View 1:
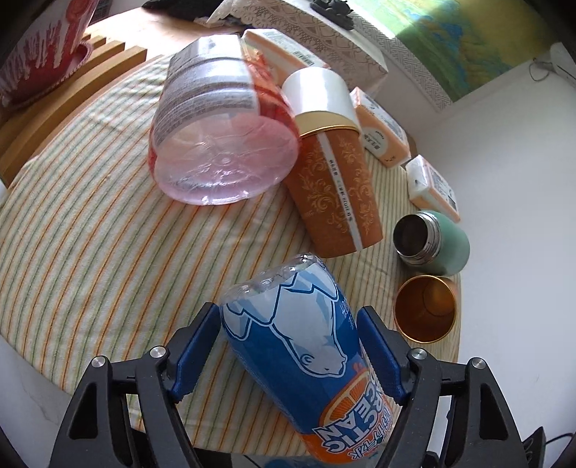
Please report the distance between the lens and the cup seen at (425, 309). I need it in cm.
23.9 cm
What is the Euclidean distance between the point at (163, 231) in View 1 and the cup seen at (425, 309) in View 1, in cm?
29.4 cm
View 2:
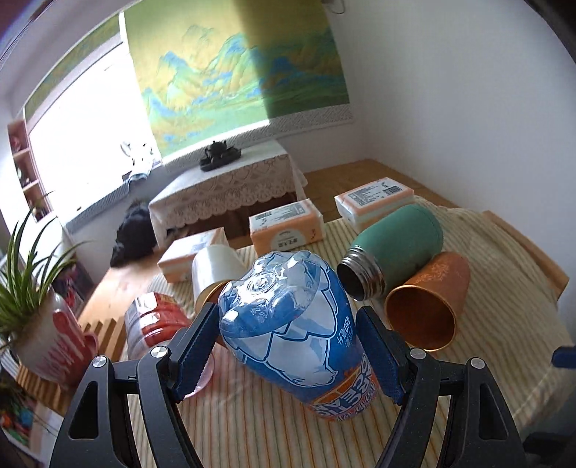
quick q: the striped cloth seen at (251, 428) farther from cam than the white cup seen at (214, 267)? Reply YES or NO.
NO
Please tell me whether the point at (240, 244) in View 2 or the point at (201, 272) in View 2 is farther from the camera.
the point at (240, 244) in View 2
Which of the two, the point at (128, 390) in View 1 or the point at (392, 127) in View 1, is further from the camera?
the point at (392, 127) in View 1
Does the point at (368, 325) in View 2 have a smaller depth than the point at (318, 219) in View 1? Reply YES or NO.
YES
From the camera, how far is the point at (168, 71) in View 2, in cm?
111.9 cm
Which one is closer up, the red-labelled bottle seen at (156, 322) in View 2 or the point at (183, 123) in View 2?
the red-labelled bottle seen at (156, 322) in View 2
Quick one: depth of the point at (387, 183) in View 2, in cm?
34.7 cm
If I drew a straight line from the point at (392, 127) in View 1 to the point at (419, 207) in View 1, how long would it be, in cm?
13.2 cm
